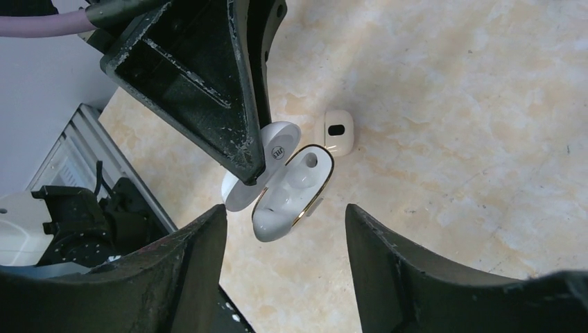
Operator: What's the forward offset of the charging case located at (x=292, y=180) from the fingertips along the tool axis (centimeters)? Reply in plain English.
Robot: The remaining forward travel before the fingers are even with the charging case located at (x=292, y=180) is 1.3 centimeters.
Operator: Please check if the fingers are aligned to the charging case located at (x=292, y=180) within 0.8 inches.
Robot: Yes.
